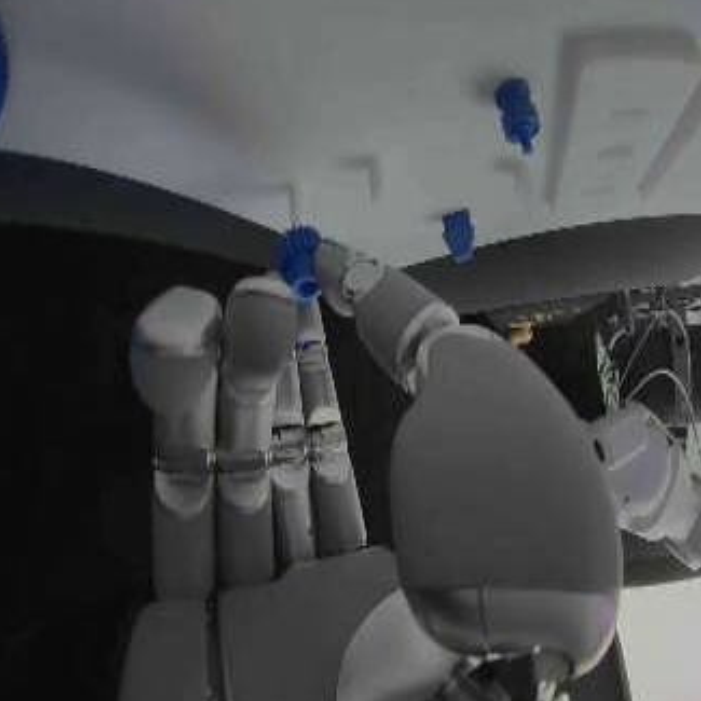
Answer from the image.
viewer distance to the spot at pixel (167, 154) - 0.10 m
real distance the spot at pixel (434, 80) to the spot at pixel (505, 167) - 0.07 m
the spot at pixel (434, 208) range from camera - 0.17 m
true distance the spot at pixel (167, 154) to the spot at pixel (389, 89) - 0.09 m
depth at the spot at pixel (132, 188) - 0.11 m
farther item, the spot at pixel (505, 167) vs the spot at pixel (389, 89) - The spot at pixel (505, 167)
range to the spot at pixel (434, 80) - 0.08 m
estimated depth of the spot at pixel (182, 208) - 0.14 m
